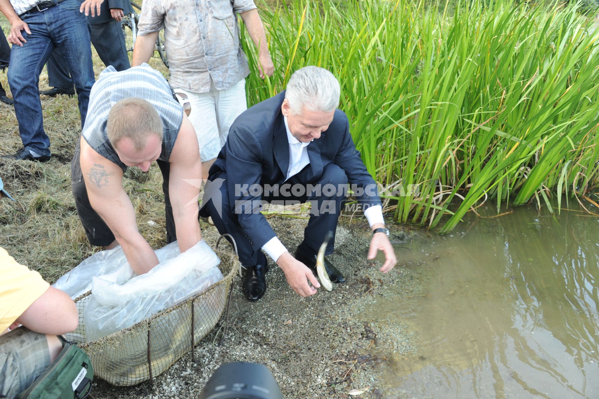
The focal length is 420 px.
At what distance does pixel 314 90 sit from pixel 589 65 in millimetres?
1628

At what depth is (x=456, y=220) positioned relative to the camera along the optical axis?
2236 millimetres

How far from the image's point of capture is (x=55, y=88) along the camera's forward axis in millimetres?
3807

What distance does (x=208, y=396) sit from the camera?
31.2 inches

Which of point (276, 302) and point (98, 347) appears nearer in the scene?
point (98, 347)

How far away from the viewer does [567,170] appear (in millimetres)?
2562

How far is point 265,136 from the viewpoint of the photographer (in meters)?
1.73

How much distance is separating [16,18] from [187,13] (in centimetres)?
118

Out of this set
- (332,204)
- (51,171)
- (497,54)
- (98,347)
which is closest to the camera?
(98,347)

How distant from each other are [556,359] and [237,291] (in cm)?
135

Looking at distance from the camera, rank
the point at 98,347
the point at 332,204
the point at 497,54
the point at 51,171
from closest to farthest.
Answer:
the point at 98,347
the point at 332,204
the point at 497,54
the point at 51,171

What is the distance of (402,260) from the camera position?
85.4 inches

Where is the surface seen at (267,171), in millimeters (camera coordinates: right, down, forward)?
(-142, -126, 1870)

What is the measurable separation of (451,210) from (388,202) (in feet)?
1.23

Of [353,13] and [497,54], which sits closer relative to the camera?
[497,54]

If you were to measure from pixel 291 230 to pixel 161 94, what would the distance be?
111 centimetres

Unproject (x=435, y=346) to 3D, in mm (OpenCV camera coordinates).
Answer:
(545, 587, 1683)

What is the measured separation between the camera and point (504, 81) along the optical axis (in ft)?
7.26

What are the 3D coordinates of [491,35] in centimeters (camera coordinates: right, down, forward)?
(104, -89, 228)

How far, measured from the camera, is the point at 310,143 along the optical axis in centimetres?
184

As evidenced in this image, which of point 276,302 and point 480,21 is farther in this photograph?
point 480,21

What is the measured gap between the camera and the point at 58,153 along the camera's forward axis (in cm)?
301

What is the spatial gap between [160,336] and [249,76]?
1.78 m
